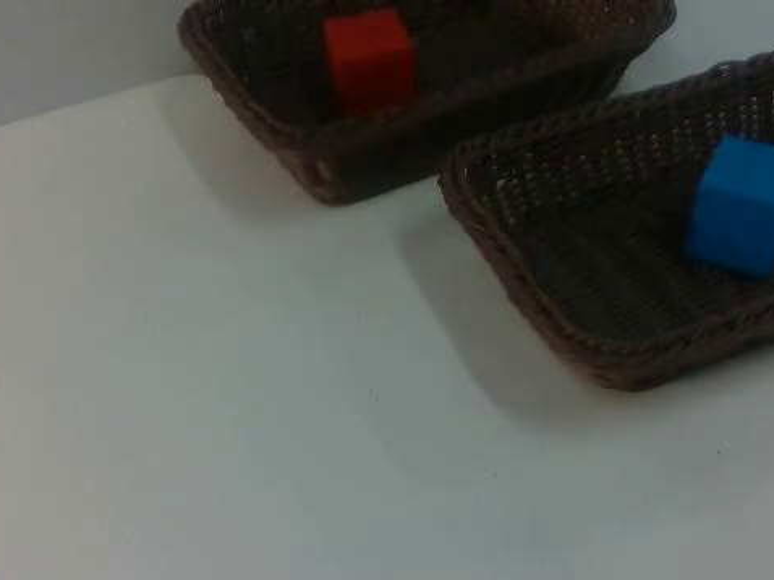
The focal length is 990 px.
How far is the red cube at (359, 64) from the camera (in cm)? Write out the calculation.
Real size ≈ 5.3 cm
Edge pixels: (330, 69), (413, 55)
Size in the image = √((413 - 330)² + (69 - 55)²) = 84 px
Distance = focal length · real size / size in the image = 990 · 5.3 / 84 = 62.5 cm
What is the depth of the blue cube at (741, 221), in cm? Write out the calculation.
Real size ≈ 6.8 cm
Edge pixels: (729, 267), (764, 144)
Size in the image = √((764 - 729)² + (267 - 144)²) = 128 px
Distance = focal length · real size / size in the image = 990 · 6.8 / 128 = 52.6 cm
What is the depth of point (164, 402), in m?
0.53
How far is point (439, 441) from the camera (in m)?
0.51
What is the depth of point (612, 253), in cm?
57.1
